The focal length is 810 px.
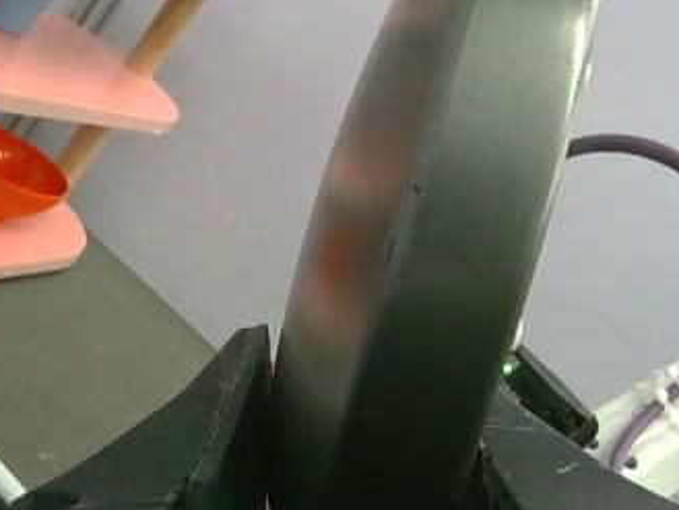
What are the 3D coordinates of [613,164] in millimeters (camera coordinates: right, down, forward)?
(276, -91, 806)

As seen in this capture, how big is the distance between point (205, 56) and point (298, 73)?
0.381ft

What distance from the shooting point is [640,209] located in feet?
2.63

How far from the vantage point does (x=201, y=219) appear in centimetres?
94.3

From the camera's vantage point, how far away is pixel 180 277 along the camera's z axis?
95.4 centimetres

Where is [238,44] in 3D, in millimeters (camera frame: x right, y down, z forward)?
(-115, -240, 916)

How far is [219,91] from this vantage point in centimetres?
92.7

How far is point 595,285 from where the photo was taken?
2.702ft

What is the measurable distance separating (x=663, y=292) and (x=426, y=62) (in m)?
0.80

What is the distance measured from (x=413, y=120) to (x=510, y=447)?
0.113 ft

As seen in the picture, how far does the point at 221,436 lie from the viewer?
0.287ft

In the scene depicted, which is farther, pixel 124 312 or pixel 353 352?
pixel 124 312

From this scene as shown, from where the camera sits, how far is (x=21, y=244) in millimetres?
737

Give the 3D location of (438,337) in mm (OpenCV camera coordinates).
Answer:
(8, 7, 69)

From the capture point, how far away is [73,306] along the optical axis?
2.492 feet

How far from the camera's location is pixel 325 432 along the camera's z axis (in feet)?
0.26

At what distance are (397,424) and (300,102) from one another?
0.85 meters

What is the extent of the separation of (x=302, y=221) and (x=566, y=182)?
0.949 ft

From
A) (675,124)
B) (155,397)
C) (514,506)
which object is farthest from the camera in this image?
(675,124)

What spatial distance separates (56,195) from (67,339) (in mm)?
138

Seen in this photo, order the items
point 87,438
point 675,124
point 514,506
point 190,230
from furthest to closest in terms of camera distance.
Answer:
point 190,230 > point 675,124 > point 87,438 > point 514,506

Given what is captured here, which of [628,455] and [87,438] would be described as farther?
[87,438]

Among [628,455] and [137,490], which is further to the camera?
[628,455]
